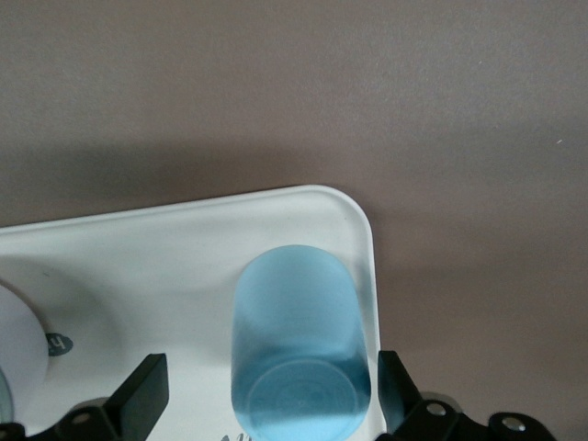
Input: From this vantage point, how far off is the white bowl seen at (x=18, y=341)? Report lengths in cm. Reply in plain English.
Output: Around 18.6 cm.
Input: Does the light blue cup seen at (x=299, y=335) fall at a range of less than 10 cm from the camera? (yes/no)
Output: no
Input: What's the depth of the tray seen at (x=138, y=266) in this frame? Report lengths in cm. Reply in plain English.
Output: Estimated at 20.7 cm.
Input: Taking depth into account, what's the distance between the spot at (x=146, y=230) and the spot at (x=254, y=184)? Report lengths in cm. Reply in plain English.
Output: About 6.7 cm.
